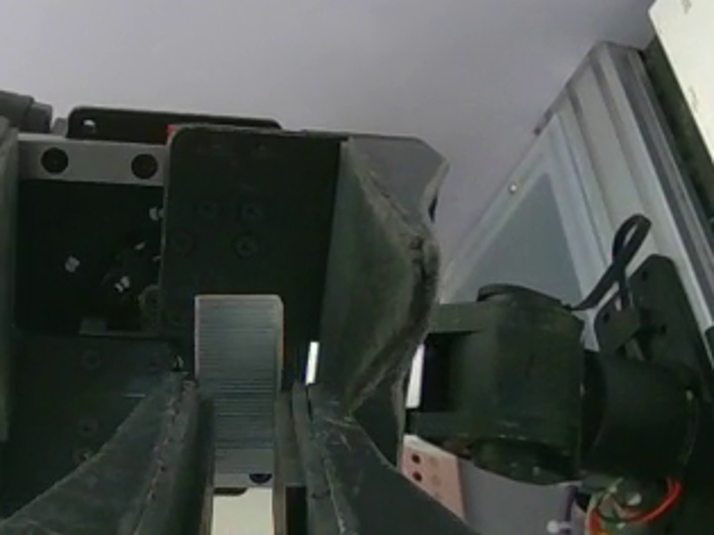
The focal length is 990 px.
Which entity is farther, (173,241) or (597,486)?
(597,486)

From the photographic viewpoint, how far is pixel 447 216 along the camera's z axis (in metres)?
0.836

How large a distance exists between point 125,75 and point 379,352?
579 millimetres

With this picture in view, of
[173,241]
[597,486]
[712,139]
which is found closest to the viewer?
[173,241]

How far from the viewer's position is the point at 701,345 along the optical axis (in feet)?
1.751

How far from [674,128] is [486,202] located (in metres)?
0.215

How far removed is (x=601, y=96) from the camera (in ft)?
2.261

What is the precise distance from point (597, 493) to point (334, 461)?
47.5 cm

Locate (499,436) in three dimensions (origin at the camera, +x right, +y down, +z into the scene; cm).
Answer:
(6.5, 7.8, 46.5)

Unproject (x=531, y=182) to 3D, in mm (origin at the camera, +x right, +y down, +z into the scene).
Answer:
(130, -64, 760)

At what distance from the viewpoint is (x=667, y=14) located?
2.121 ft

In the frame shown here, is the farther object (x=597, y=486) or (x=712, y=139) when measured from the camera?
(x=712, y=139)

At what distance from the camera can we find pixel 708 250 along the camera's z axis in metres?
0.563

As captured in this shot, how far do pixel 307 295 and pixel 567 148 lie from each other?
20.64 inches

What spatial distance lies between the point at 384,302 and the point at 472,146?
0.618m

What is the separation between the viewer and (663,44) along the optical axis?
64.2 centimetres

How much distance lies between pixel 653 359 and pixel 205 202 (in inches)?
15.21

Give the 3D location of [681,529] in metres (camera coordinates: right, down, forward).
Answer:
(0.165, 0.134, 0.519)

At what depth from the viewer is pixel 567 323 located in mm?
486

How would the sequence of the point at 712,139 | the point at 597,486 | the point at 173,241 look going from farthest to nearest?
the point at 712,139, the point at 597,486, the point at 173,241

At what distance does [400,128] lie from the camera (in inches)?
29.90

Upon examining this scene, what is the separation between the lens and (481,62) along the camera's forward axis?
71.9cm
